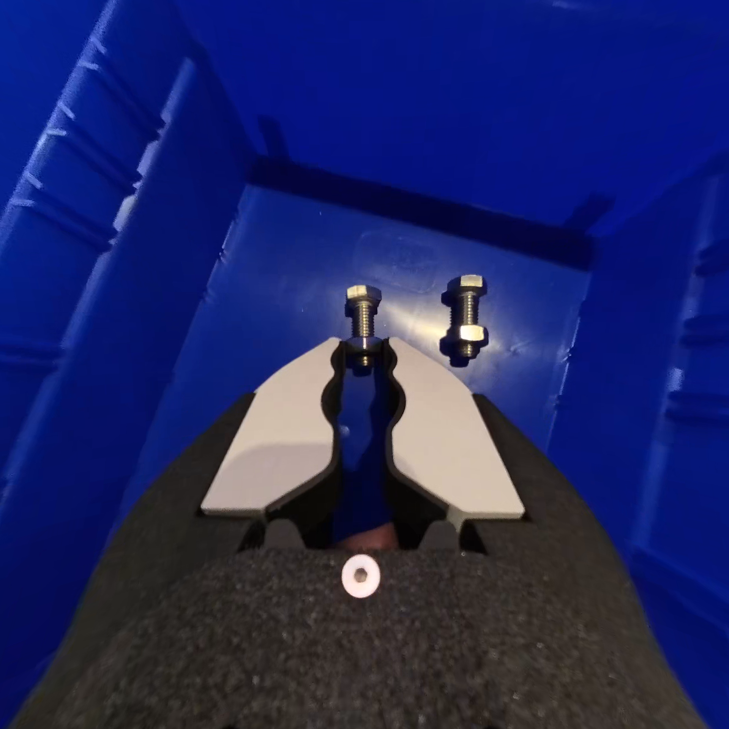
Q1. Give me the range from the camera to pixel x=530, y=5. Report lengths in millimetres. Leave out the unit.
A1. 85

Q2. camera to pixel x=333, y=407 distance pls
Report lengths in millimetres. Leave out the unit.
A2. 105

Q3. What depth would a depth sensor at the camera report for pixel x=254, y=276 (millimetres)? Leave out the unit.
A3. 161

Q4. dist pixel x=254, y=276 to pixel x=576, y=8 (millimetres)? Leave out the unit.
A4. 148

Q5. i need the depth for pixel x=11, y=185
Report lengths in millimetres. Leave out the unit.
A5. 85

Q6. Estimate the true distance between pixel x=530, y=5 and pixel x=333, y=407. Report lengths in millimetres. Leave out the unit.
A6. 129

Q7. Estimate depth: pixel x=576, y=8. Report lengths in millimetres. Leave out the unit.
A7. 82

